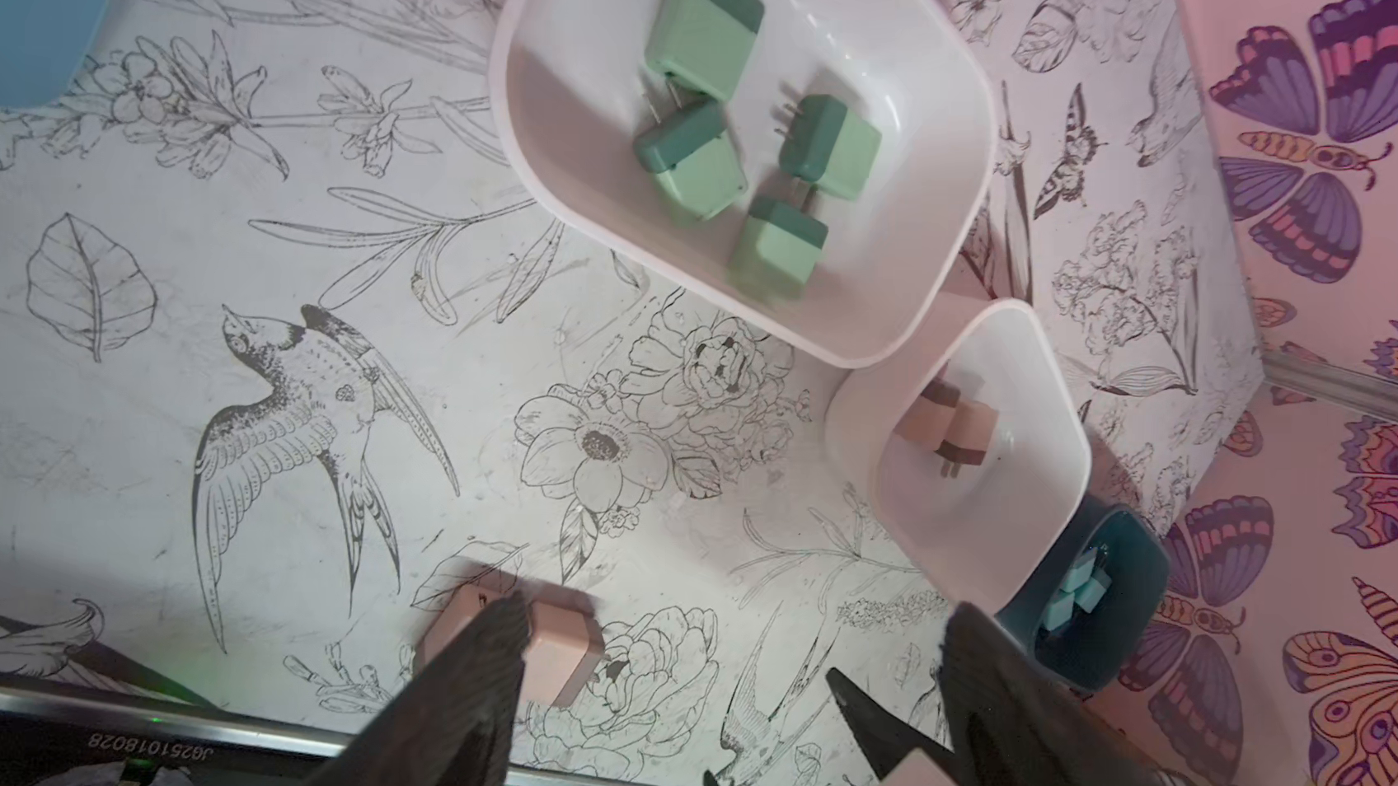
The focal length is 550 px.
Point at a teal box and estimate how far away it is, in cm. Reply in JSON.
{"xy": [683, 152], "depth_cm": 26.2}
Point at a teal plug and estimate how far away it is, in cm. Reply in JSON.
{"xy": [710, 11], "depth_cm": 24.9}
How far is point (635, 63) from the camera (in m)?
0.266
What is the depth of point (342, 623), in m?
0.271
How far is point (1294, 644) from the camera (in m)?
0.665
